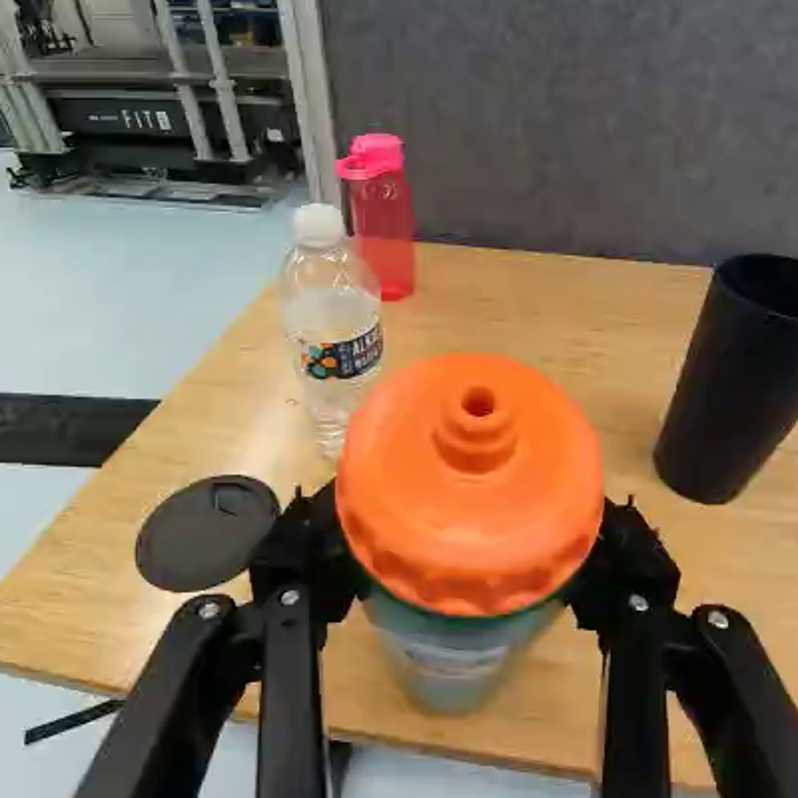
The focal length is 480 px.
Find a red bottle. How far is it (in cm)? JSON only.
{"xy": [380, 216], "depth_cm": 50.4}
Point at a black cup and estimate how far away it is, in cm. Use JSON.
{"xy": [759, 376], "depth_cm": 27.5}
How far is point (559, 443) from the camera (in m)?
0.116
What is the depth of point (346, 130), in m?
0.635
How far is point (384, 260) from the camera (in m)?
0.534
